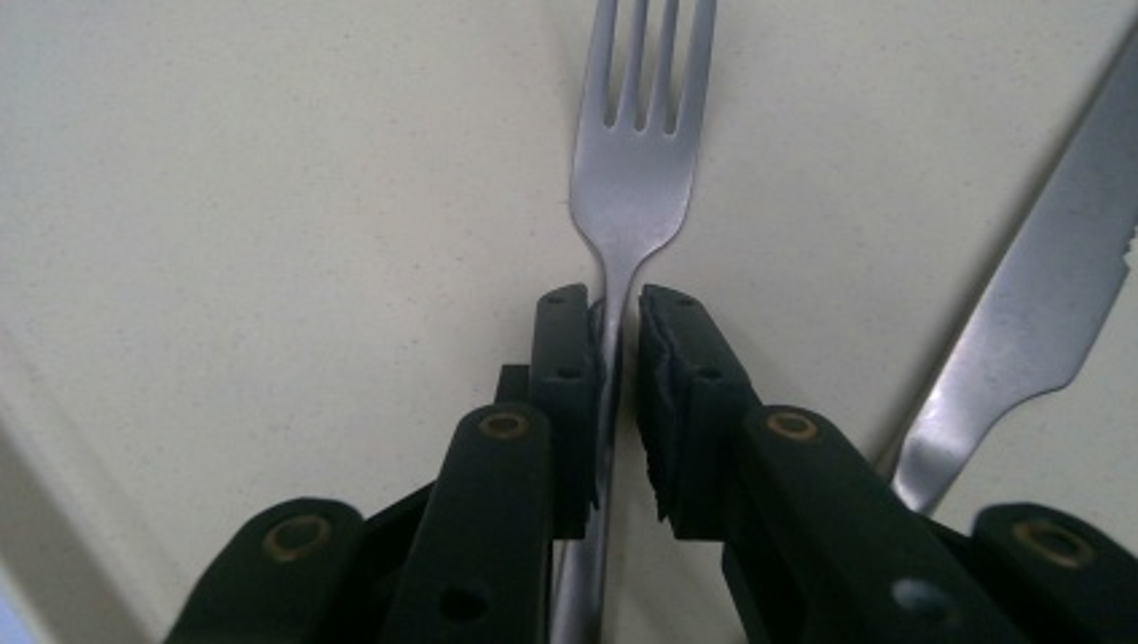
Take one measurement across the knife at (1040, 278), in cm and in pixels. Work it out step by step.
True size ≈ 2.1 cm
Edges: (1005, 258), (1105, 316)
Size in pixels = √((1105 - 1005)² + (316 - 258)²) = 116 px
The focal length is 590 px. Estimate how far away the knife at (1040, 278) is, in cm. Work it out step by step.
Depth = focal length × true size / size in pixels = 590 × 2.1 / 116 = 10.7 cm
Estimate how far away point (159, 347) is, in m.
0.116
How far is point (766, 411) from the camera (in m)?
0.072
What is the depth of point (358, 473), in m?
0.112
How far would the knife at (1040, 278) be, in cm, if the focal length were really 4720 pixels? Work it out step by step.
Depth = focal length × true size / size in pixels = 4720 × 2.1 / 116 = 85.4 cm
